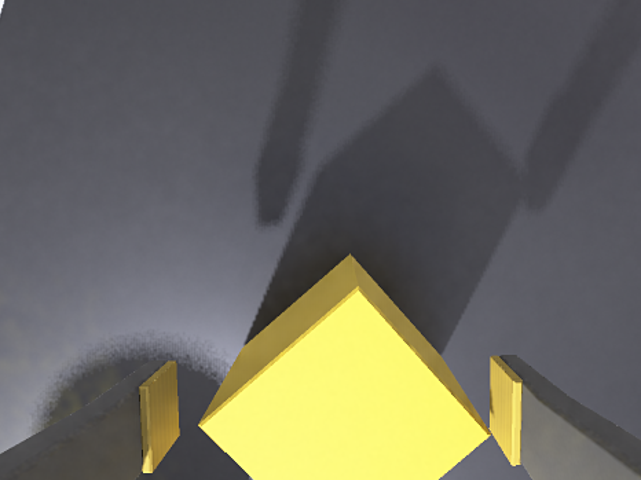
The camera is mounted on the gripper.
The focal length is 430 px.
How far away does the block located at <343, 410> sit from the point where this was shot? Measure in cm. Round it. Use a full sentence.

The distance from the camera to the block located at <343, 410> comes out to 11 cm.

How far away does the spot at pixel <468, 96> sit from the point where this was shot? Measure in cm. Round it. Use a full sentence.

The distance from the camera to the spot at pixel <468, 96> comes out to 15 cm.

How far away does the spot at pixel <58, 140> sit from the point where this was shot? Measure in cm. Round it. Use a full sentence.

The distance from the camera to the spot at pixel <58, 140> comes out to 16 cm.

